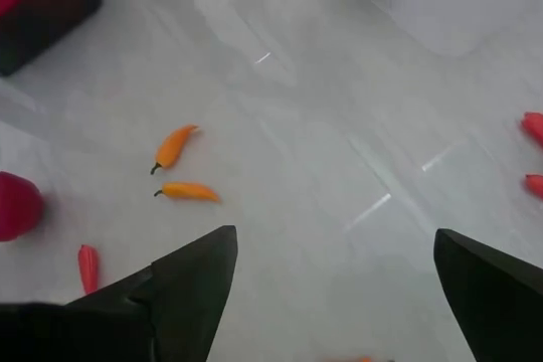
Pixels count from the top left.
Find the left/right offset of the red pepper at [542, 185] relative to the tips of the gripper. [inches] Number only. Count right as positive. 6.5
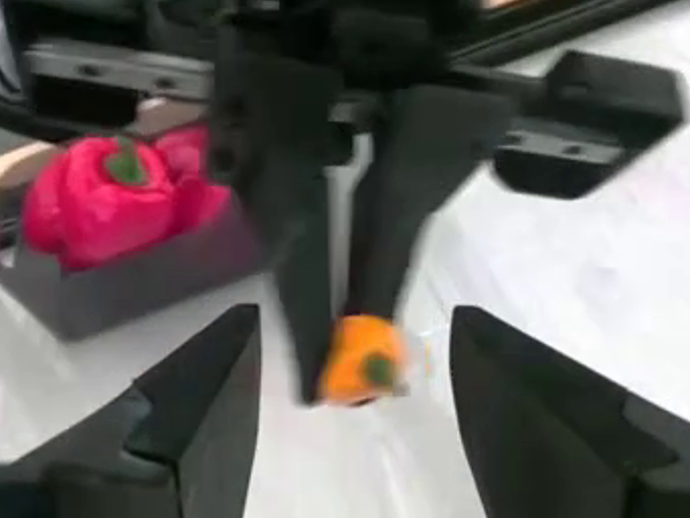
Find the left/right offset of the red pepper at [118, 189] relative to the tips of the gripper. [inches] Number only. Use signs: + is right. -4.8
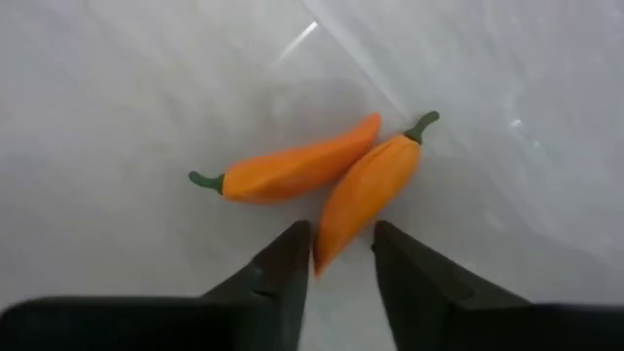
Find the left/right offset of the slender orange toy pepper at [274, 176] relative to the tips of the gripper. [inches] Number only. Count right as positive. -0.8
